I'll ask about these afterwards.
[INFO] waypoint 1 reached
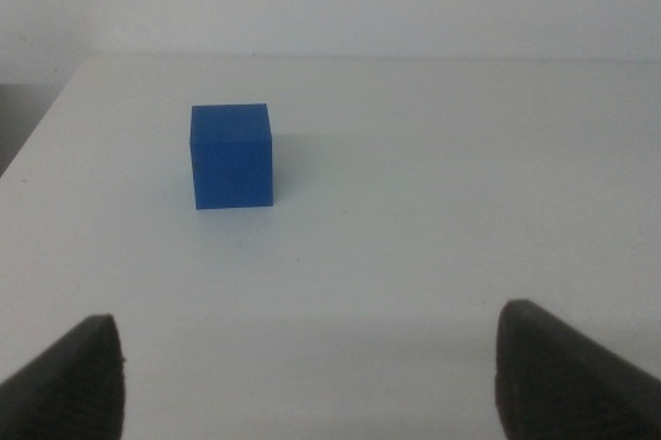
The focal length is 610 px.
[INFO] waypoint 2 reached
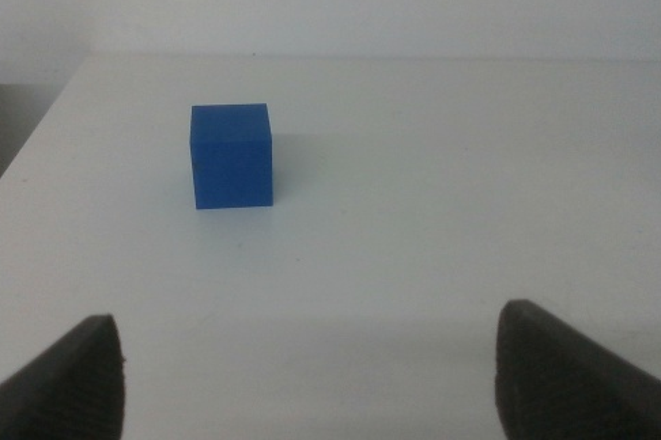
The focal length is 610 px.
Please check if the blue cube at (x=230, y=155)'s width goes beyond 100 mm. No.
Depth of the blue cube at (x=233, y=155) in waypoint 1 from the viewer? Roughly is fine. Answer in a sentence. The blue cube at (x=233, y=155) in waypoint 1 lies at roughly 379 mm from the camera.
